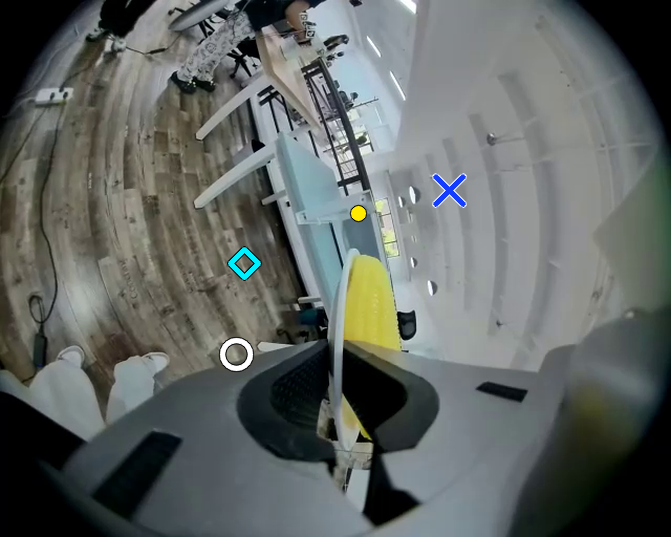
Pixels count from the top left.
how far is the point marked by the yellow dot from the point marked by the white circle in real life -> 1165 mm
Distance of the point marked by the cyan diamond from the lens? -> 1134 mm
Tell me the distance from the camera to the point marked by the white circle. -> 896 mm
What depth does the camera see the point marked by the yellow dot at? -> 716 mm
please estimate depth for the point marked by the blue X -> 4193 mm
